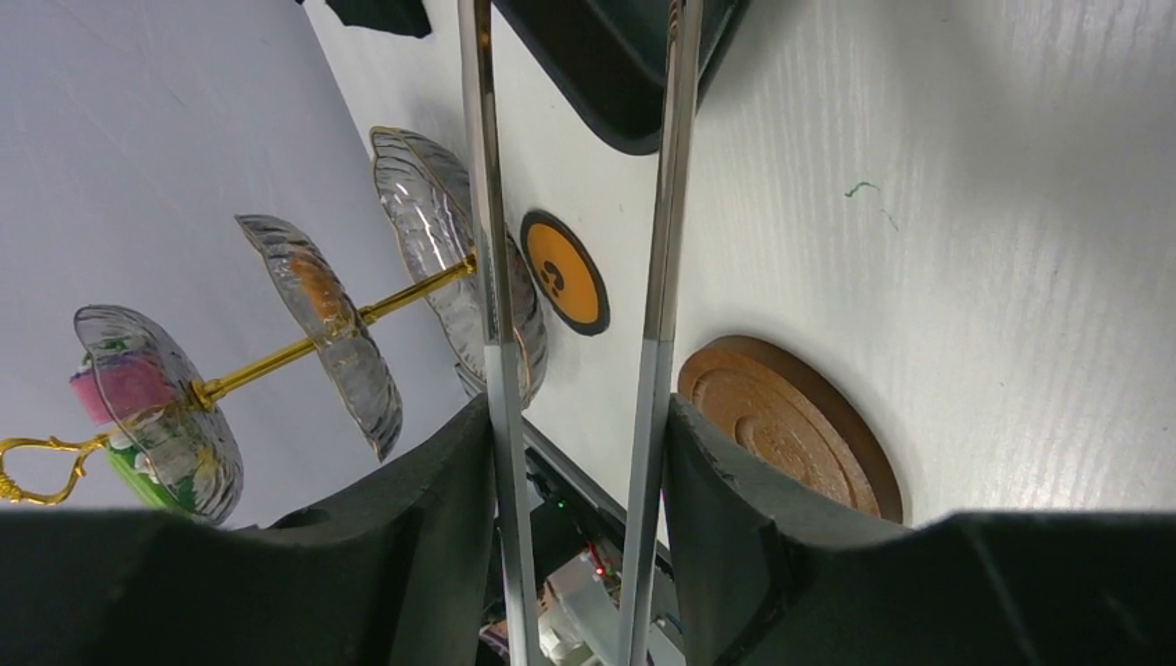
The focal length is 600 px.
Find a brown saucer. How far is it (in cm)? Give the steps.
Position in the image: (749, 385)
Edge pixels: (695, 352), (898, 488)
Span in the image = √((898 − 695)² + (488 − 352)²) = 244 px
True span ≈ 9.1 cm
Distance from the camera = focal length × true span ÷ span in the image = 600 × 9.1 ÷ 244 = 22.4 cm
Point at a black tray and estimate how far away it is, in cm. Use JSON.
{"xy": [594, 40], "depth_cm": 21.8}
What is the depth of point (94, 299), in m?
0.602
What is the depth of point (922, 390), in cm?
17.7
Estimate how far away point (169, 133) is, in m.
0.585
